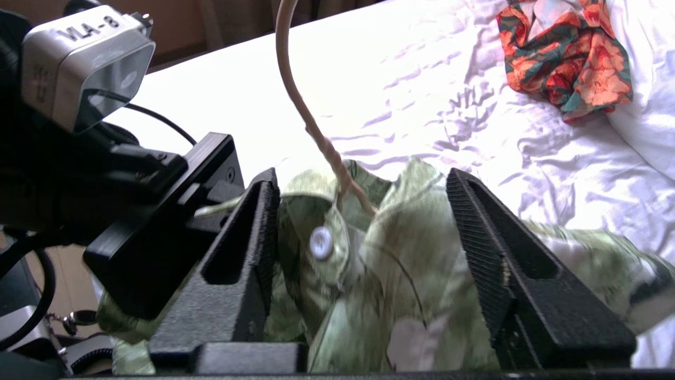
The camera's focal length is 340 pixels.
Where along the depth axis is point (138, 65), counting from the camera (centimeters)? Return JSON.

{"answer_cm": 16.1}

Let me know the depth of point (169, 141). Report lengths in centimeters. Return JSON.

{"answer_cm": 62.3}

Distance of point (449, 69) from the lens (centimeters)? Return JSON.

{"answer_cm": 79.0}

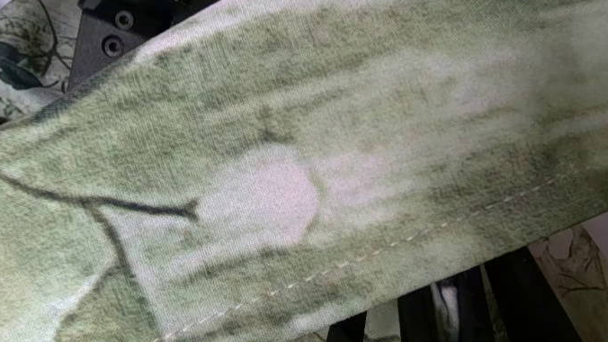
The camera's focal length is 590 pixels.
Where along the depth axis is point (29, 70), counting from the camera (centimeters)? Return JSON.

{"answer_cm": 29.3}

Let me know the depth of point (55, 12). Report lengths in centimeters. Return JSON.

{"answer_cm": 30.8}

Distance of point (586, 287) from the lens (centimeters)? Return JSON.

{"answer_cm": 32.0}

